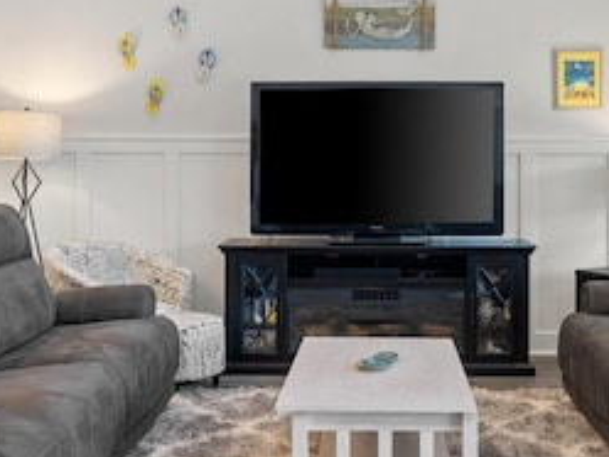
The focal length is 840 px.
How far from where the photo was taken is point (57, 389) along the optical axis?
273cm

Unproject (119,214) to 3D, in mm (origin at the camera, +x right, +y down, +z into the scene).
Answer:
(-1090, -94, 5150)

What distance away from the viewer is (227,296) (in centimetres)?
463

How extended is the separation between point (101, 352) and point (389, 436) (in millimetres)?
1180

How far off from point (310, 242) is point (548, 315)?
153 cm

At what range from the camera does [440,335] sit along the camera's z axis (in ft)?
15.3

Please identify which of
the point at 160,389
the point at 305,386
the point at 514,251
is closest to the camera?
the point at 305,386

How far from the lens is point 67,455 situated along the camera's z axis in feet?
8.17

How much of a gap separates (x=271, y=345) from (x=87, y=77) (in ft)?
6.36

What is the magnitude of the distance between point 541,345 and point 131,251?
2.45 m

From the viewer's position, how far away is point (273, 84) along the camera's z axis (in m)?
4.63

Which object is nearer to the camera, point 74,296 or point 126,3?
point 74,296

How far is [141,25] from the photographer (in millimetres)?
5028

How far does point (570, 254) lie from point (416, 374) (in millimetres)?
2405

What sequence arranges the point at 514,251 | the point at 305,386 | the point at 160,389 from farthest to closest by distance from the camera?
the point at 514,251
the point at 160,389
the point at 305,386

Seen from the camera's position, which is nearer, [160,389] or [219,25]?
[160,389]

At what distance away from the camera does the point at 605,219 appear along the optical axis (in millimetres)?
4942

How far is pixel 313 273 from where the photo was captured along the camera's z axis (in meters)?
4.65

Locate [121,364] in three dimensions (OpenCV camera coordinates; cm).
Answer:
(-65, 48, 316)

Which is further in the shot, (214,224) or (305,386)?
(214,224)

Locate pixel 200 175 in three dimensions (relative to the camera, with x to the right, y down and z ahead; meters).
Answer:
(-0.61, -0.33, 5.09)

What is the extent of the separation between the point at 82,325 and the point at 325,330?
1.38m

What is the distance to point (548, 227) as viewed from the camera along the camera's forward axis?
496cm
